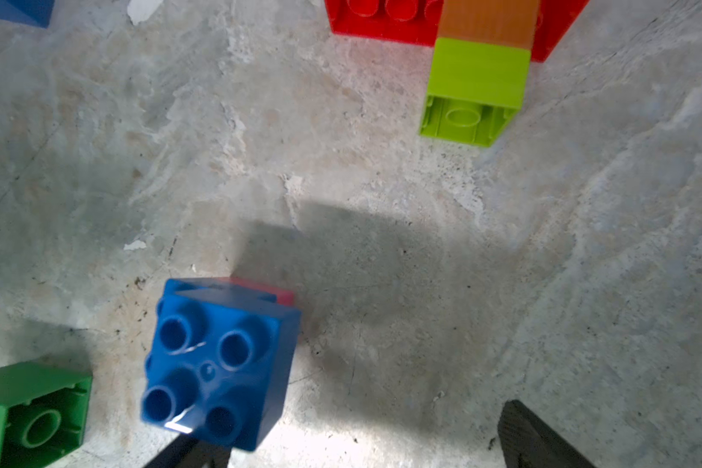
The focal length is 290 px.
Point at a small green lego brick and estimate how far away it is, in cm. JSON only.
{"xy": [476, 88], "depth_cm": 10.0}
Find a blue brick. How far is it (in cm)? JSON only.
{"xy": [219, 358], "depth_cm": 7.4}
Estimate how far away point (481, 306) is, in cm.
12.6
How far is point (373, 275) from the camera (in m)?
0.130
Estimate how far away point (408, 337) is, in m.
0.127
